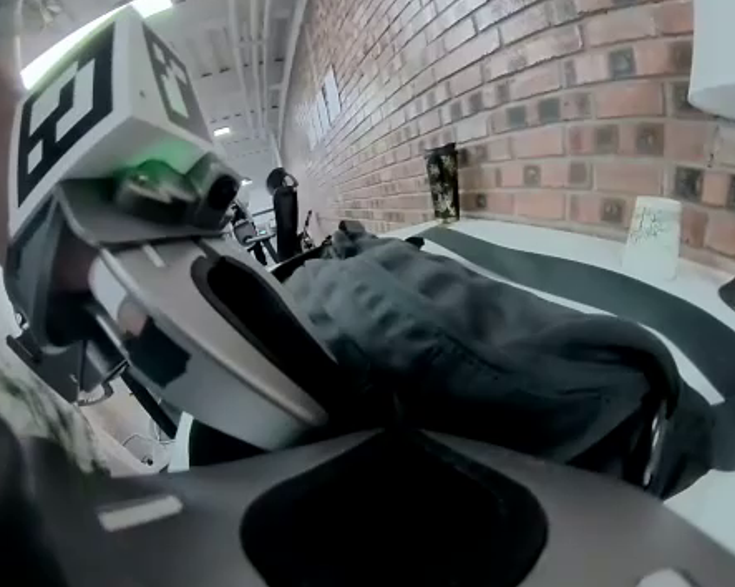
Question: Can you see whether the spot at 550,264 or the spot at 246,417 is farther from the camera?
A. the spot at 550,264
B. the spot at 246,417
Answer: A

Question: Distance of the black cloth at 490,362 from camera < 200 millimetres?
A. Yes
B. No
Answer: A

Question: From the camera's point of view, is the spot at 428,269 more than 300 millimetres away?
A. Yes
B. No
Answer: B

